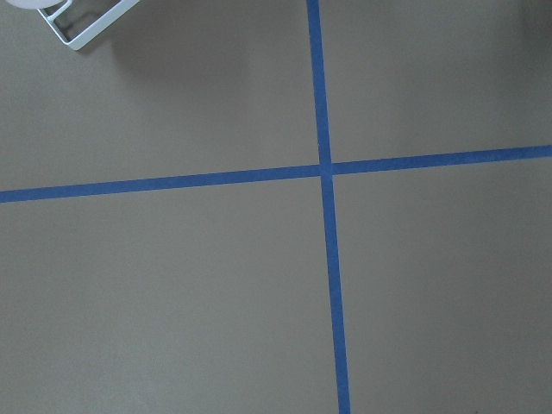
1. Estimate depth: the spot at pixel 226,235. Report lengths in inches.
approximately 13.5 inches
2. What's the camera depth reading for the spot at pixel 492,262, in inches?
approximately 13.2 inches
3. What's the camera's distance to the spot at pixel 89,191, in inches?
approximately 13.6 inches
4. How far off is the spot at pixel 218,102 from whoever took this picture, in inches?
approximately 13.3 inches
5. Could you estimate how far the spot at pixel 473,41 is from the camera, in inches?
approximately 12.9 inches
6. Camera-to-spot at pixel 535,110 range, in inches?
approximately 12.9 inches
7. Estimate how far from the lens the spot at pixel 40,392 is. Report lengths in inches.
approximately 14.0 inches
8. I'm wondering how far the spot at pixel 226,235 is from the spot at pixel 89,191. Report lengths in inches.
approximately 4.9 inches
